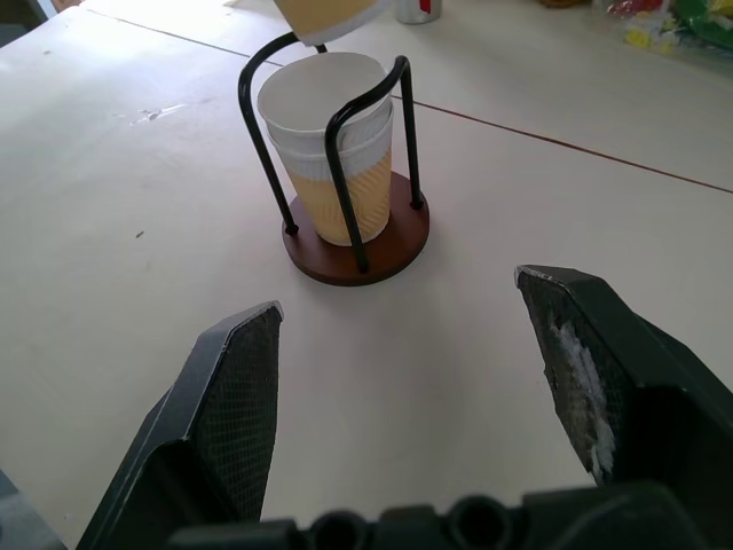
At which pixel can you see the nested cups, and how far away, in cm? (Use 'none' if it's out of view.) (309, 170), 23.7 centimeters
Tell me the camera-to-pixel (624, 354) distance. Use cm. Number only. 6.2
